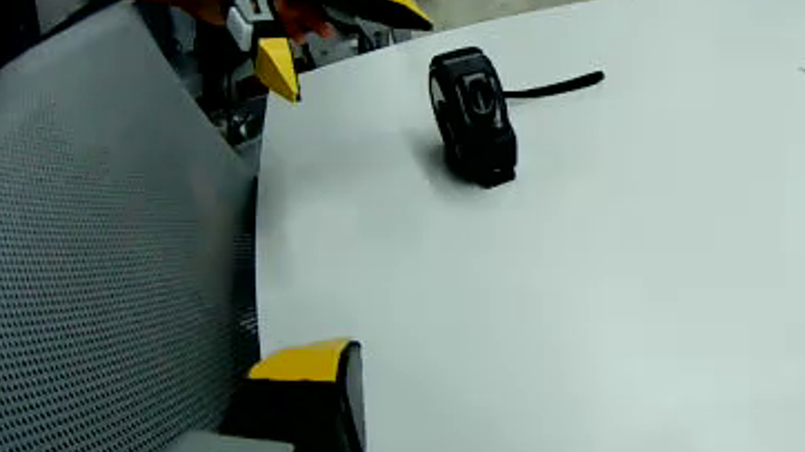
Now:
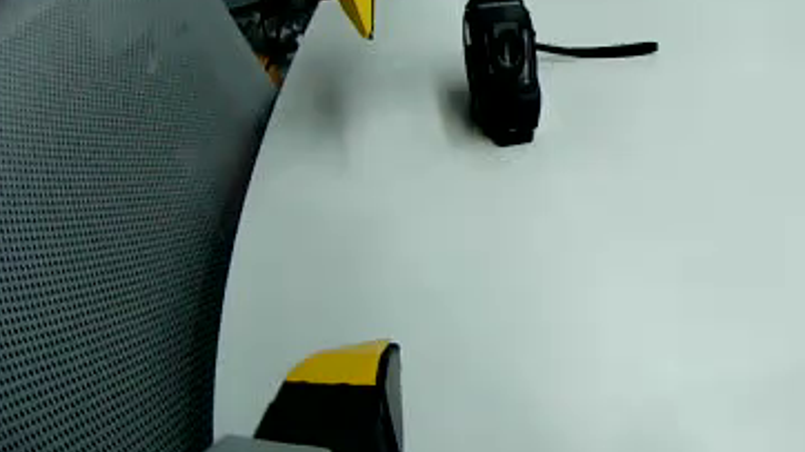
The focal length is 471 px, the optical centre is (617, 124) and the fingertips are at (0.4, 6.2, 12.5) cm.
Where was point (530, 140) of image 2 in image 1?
[513, 178]
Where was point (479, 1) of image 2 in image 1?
[443, 57]
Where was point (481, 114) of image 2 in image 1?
[463, 161]
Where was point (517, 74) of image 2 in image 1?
[491, 119]
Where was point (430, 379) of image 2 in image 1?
[451, 419]
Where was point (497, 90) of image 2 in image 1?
[475, 136]
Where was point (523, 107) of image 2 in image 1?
[500, 149]
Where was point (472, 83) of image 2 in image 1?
[447, 135]
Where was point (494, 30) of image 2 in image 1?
[465, 81]
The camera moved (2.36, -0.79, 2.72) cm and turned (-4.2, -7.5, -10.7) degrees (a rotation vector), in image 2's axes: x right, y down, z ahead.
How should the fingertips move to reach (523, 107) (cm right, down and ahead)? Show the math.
Same point in image 1: (500, 149)
Lens distortion: small
Without the rotation = (500, 149) rotated by (4.2, 7.5, 10.7) degrees = (564, 98)
Parallax in x = 564 - 523 = 41 px
Pixels from centre = 564 - 617 = -53 px
Depth = (focal length * move right - pixels from centre * move ahead) / parallax = (471 * 2.36 - (-53) * 2.72) / 41 = (1111.56 - (-144.16)) / 41 = 1255.72 / 41 = 30.6 cm
Right of the camera = (x - centre x) * depth / focal length = (523 - 617) * 30.6 / 471 = -6.1 cm
Down from the camera = (y - centre y) * depth / focal length = (107 - 124) * 30.6 / 471 = -1.1 cm
Offset = (right, down, depth) - fingertips = (-6.1, -1.1, 30.6) - (0.4, 6.2, 12.5) = (-6.5, -7.3, 18.1) cm
If I closed now, would that point be between the fingertips? no
